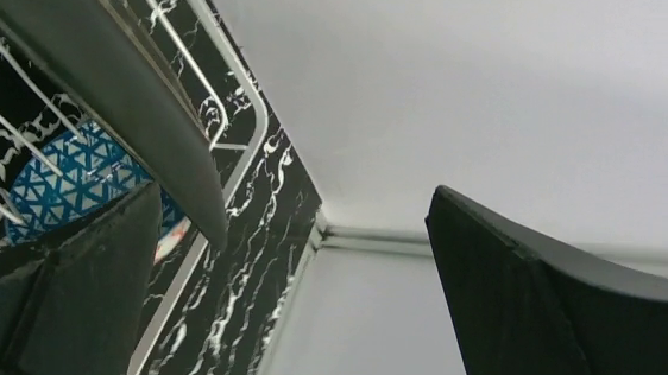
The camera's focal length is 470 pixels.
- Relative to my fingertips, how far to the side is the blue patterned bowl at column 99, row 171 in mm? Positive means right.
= -134
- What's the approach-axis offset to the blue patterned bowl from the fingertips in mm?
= 106
